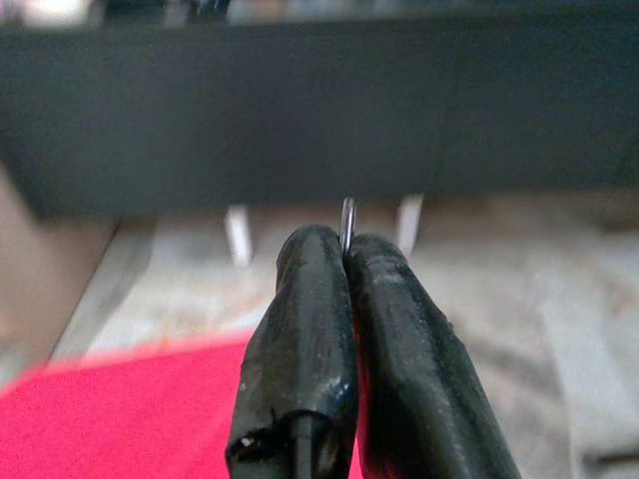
So how far away from us is point x=201, y=421 in this picture? Answer in mm. No need to be exact. Tell me briefly.
Estimated at 219 mm.
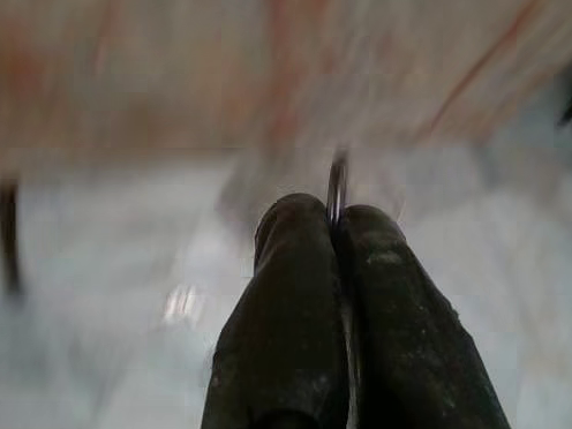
So how far away from us is point x=14, y=80 in this picture? Answer in mm. No need to be exact. Tell me briefly.
Estimated at 350 mm.
